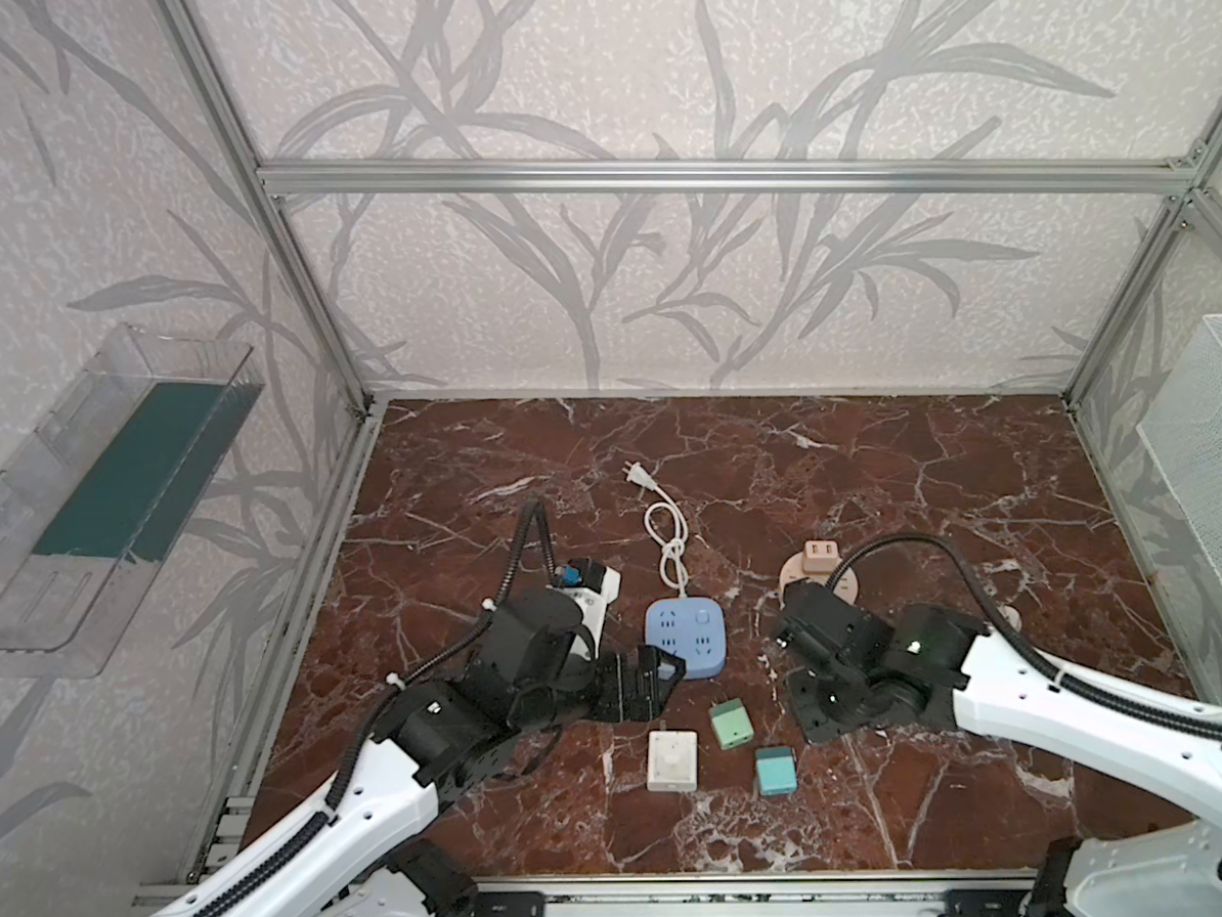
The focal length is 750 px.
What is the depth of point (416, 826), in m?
0.526
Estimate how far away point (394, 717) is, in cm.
54.7
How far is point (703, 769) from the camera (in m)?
0.858
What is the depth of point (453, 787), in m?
0.543
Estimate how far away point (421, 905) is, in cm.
62.8
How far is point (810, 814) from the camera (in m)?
0.831
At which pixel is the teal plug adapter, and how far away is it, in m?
(778, 768), 0.839 m
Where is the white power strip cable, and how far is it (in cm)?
(666, 523), 108.1 cm
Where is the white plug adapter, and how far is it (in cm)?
(672, 759), 83.9 cm
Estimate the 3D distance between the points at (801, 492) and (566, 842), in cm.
56.6
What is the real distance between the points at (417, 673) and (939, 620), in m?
0.404
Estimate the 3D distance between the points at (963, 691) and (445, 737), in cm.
36.7
